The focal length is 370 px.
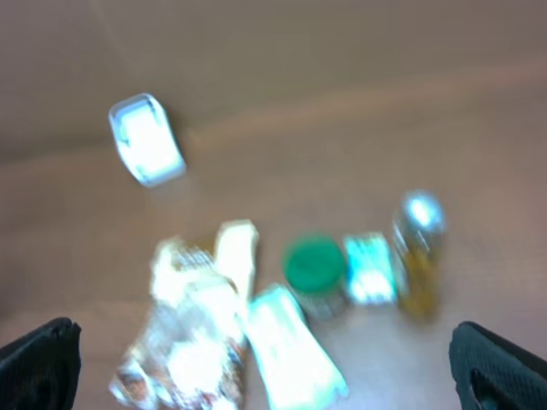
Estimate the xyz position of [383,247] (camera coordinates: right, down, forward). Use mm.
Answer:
(132, 51, 443)

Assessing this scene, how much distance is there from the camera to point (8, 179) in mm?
782

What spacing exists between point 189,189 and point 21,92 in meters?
0.392

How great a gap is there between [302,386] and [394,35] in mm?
548

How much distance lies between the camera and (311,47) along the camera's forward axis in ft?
2.046

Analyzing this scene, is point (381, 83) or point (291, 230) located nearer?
point (291, 230)

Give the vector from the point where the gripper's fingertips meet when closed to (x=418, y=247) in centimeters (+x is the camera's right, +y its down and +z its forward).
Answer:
(12.7, 0.3, 22.7)

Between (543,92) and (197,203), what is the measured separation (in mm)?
565

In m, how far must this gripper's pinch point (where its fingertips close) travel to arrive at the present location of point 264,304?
0.345

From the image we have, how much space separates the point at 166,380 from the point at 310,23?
549 mm

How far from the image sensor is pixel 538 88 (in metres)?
0.569

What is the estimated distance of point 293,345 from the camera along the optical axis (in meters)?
0.396

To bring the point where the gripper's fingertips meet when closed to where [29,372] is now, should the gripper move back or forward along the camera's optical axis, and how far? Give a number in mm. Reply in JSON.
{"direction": "back", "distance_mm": 22}

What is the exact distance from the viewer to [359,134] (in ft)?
1.981

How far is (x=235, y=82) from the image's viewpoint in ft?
2.215

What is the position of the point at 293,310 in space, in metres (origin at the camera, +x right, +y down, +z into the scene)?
(0.023, 0.118, 0.416)

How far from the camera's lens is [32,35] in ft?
1.990

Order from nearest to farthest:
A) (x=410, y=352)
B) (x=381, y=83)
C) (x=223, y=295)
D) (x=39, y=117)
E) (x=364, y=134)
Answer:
(x=410, y=352) → (x=223, y=295) → (x=364, y=134) → (x=381, y=83) → (x=39, y=117)

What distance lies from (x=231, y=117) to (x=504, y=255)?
0.509 metres

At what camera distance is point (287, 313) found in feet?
1.364

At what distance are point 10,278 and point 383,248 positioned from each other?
0.588 metres

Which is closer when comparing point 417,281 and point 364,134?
point 417,281

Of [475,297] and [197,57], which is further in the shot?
[197,57]

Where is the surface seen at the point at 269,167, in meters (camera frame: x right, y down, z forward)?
(-0.006, -0.061, 0.609)

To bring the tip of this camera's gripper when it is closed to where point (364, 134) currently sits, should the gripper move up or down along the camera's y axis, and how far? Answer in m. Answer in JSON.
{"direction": "up", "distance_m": 0.148}

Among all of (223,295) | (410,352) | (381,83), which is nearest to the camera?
(410,352)

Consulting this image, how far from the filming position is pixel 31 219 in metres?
0.682
